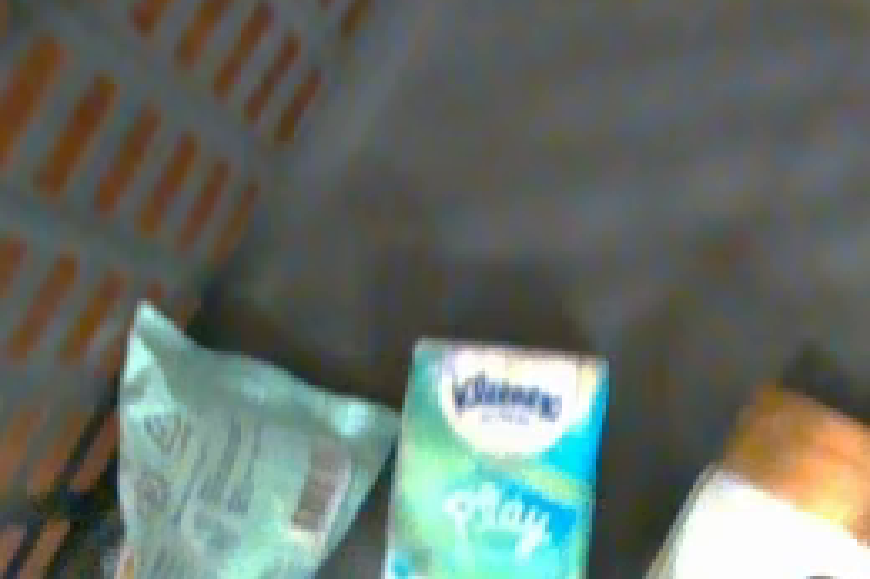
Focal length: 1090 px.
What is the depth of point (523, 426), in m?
0.286
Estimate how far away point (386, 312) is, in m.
0.319
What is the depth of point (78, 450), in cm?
28.3
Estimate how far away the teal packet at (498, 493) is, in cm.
28.8
